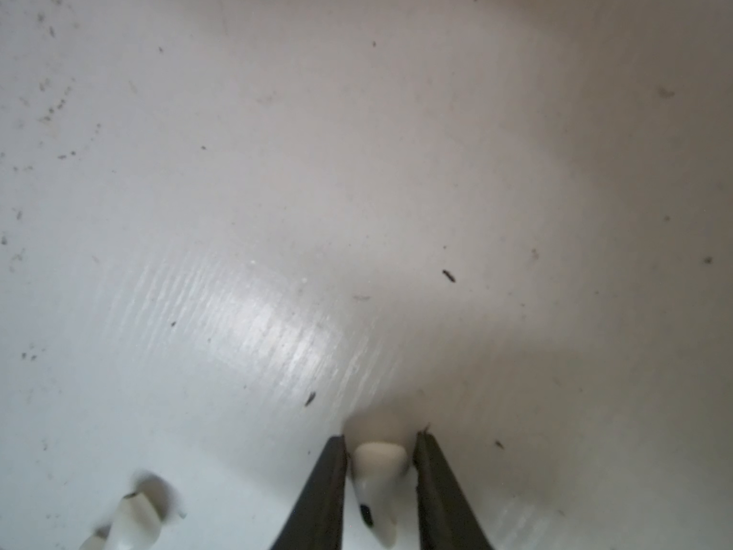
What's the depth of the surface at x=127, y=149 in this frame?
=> 0.09 m
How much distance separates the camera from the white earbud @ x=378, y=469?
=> 0.09 m
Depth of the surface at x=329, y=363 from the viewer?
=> 0.10 m
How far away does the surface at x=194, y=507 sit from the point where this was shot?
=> 0.11 m
